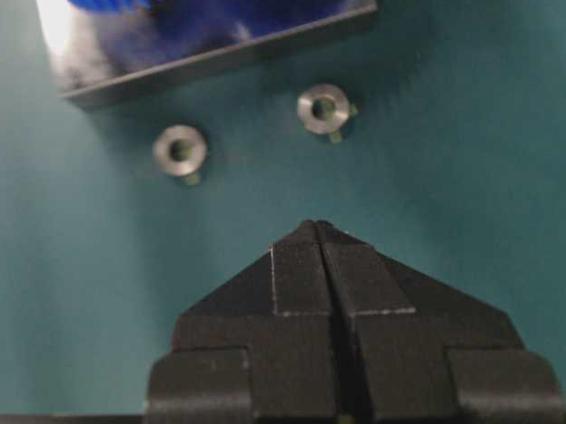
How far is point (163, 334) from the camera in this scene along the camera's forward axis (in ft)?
0.919

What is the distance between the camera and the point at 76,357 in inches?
11.13

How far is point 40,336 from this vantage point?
28.5 cm

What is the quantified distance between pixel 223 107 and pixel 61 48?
8.0 centimetres

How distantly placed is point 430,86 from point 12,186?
212mm

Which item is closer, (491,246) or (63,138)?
(491,246)

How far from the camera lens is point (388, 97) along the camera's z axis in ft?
0.931

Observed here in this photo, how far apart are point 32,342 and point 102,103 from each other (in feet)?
0.400

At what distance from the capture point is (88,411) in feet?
0.918

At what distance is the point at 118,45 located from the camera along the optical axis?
0.275 meters

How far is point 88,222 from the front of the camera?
290 mm

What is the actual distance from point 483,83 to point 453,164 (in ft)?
0.137

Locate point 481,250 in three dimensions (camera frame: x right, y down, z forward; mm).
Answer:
(91, 18, 271)

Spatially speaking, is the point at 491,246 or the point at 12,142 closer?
the point at 491,246

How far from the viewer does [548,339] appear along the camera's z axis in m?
0.265

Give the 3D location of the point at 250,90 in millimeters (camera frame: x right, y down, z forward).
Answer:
(-16, -60, 291)

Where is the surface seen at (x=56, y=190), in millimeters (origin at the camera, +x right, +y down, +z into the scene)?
(-113, -11, 293)

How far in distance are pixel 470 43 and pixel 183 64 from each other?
13.6cm

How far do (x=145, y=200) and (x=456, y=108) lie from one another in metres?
0.155

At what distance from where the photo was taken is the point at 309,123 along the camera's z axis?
28.2 centimetres

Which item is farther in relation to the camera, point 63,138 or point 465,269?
point 63,138
